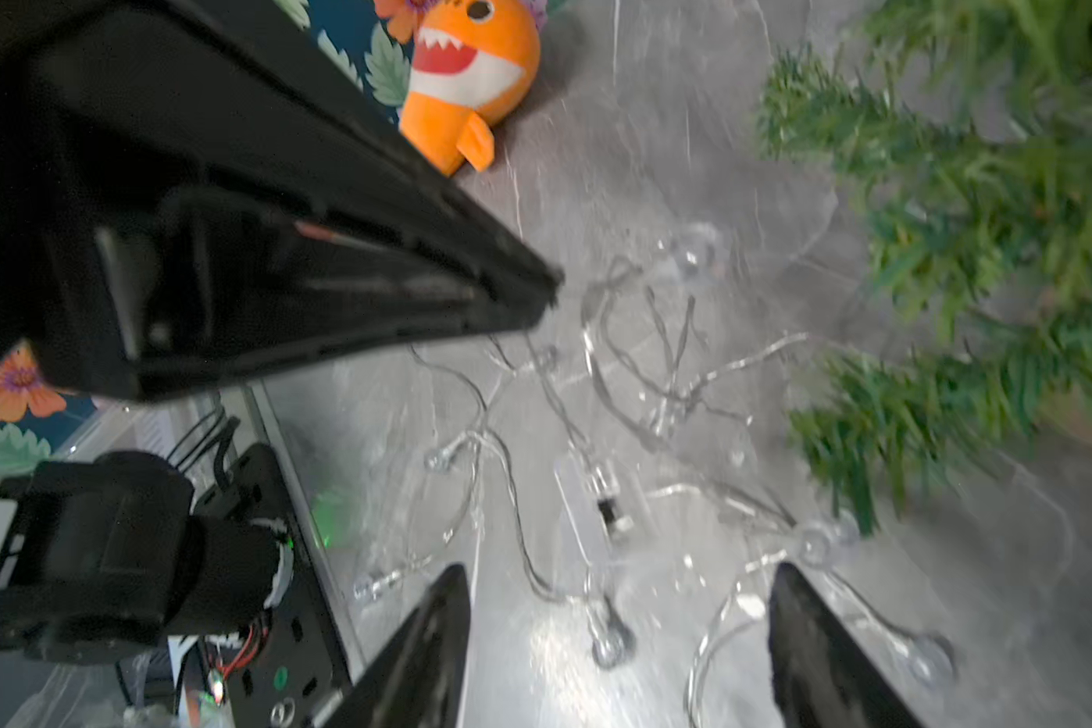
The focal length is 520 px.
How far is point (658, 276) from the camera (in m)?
0.365
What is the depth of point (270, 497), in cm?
39.2
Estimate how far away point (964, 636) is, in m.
0.225
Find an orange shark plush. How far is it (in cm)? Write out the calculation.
Position in the image: (472, 75)
Edges: (415, 49), (519, 101)
Span in pixels = √((519 − 415)² + (101 − 49)²) = 116 px
Physical span ≈ 9.5 cm
Distance from the camera = focal length × physical span ÷ span in pixels = 520 × 9.5 ÷ 116 = 42.6 cm
